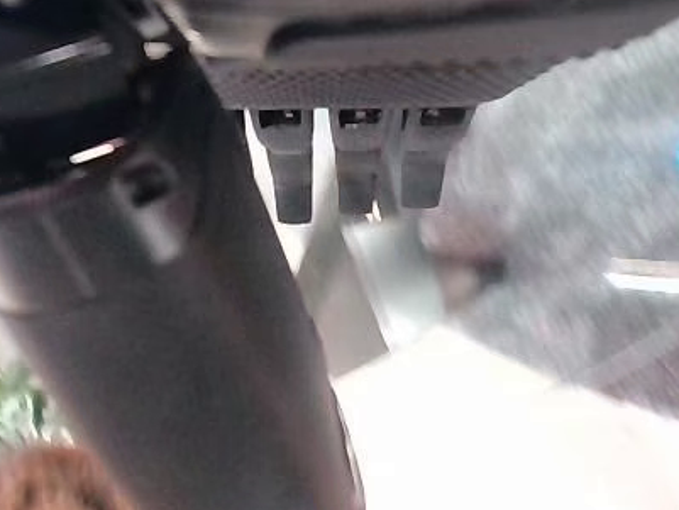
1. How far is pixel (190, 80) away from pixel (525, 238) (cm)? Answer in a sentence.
The distance separating pixel (190, 80) and pixel (525, 238) is roughly 65.6 centimeters.
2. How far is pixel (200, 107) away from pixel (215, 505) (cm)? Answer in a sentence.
The distance separating pixel (200, 107) and pixel (215, 505) is roughly 6.4 centimeters.
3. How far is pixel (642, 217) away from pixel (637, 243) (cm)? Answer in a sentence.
The distance separating pixel (642, 217) and pixel (637, 243) is roughly 2.8 centimeters.
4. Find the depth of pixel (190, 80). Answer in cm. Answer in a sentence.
Pixel (190, 80) appears at a camera distance of 6.0 centimeters.
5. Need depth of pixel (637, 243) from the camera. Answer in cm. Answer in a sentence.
Pixel (637, 243) lies at roughly 57.4 centimeters from the camera.
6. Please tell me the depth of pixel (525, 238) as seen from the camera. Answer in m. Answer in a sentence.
Seen from the camera, pixel (525, 238) lies at a depth of 0.666 meters.
